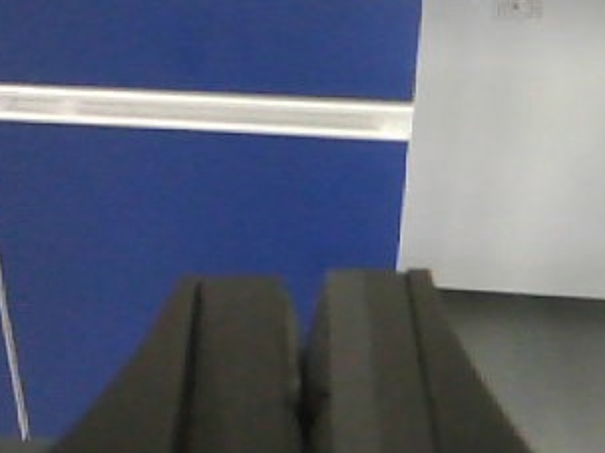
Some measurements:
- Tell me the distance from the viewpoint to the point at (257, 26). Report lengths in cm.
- 79.1 cm, roughly.
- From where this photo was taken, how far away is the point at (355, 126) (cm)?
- Its depth is about 84.4 cm.
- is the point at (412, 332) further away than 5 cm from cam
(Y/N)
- Y.
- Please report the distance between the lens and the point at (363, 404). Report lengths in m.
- 0.092 m from the camera.
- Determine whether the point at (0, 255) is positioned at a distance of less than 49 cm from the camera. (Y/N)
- N.
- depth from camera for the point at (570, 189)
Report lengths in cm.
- About 128.0 cm.
